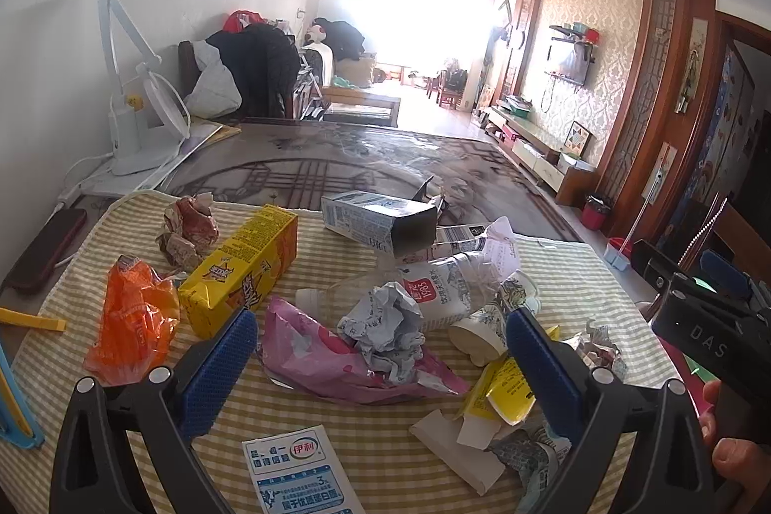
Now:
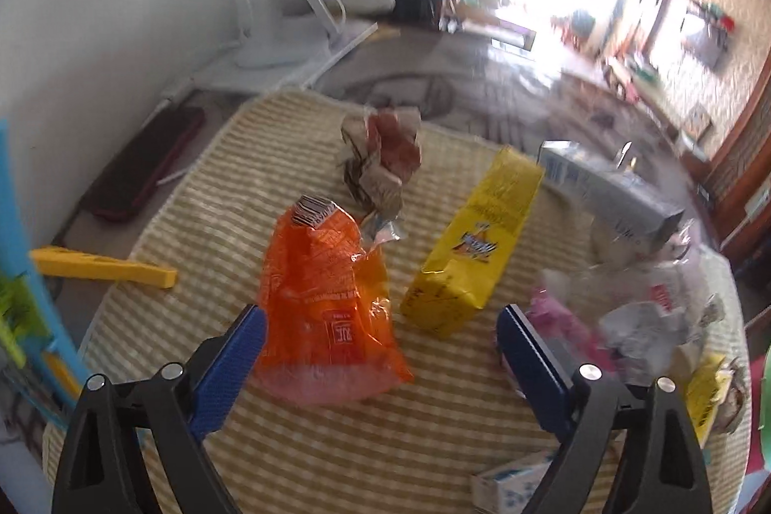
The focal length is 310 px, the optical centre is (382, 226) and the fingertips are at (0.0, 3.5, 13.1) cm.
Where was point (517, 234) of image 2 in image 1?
[255, 262]
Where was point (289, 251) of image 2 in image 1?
[115, 289]
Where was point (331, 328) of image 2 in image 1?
[137, 334]
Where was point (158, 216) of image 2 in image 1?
[55, 287]
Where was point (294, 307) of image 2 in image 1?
[117, 323]
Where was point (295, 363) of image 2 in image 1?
[122, 363]
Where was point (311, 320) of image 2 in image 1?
[127, 331]
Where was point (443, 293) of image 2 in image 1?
[190, 301]
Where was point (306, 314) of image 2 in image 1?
[124, 327]
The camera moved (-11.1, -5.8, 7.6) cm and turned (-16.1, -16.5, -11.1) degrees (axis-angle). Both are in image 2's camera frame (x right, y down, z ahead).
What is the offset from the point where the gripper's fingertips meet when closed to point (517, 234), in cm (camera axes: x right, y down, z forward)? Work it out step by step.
Same point in image 1: (255, 262)
Lens distortion: too large to triangulate
Depth ≈ 17.3 cm
Right of the camera ≈ 8.1 cm
Down from the camera ≈ 0.5 cm
From the fingertips = (right, down, depth) - fingertips = (8.1, 0.5, 17.3) - (0.0, 3.5, 13.1) = (8.1, -3.0, 4.2) cm
Between the fingers? no
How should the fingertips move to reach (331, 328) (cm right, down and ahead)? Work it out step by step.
Same point in image 1: (137, 334)
Lens distortion: too large to triangulate
Depth ≈ 13.9 cm
Right of the camera ≈ -2.4 cm
Down from the camera ≈ 4.8 cm
From the fingertips = (right, down, depth) - fingertips = (-2.4, 4.8, 13.9) - (0.0, 3.5, 13.1) = (-2.4, 1.3, 0.8) cm
Between the fingers? maybe
